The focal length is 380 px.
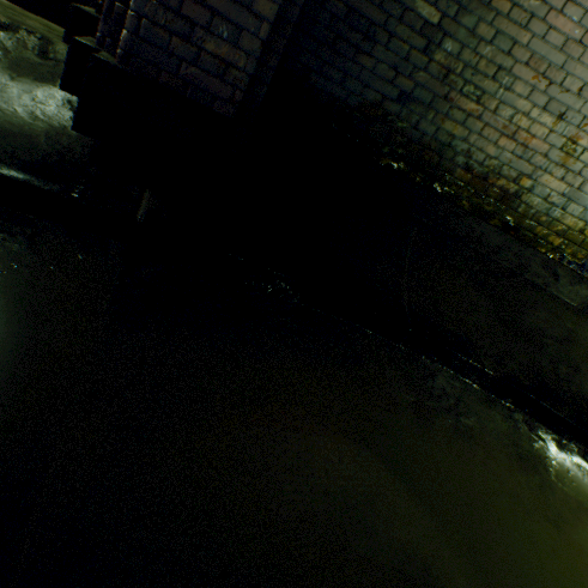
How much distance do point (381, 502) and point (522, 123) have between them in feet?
9.85

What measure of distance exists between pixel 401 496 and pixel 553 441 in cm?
131

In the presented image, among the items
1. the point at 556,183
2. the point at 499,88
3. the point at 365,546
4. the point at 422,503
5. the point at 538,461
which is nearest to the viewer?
the point at 365,546

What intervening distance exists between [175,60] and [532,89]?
8.50ft

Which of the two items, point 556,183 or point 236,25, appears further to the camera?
point 556,183

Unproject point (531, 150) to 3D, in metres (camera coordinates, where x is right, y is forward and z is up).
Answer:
(1.90, 2.93, 1.16)

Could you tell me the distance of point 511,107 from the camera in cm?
282

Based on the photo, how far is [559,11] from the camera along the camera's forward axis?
2.51 meters

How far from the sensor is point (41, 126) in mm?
1855

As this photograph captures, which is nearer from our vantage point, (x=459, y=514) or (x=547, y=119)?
(x=459, y=514)

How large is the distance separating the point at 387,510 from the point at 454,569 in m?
0.22

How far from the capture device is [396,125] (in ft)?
9.61

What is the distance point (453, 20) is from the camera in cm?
257

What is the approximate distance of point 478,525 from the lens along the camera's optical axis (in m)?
1.30

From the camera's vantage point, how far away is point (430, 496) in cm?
130

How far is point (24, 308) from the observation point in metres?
1.16

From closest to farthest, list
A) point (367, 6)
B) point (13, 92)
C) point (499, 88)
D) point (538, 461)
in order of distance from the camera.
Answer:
point (538, 461) → point (13, 92) → point (367, 6) → point (499, 88)

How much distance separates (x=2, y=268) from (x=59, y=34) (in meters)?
2.19

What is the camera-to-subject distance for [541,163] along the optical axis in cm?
295

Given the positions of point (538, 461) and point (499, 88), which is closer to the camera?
point (538, 461)

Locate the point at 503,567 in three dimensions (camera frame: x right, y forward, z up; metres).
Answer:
(0.63, 1.20, -0.81)

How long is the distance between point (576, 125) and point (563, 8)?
815mm

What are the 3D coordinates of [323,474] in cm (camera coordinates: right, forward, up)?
(9, 117, -53)
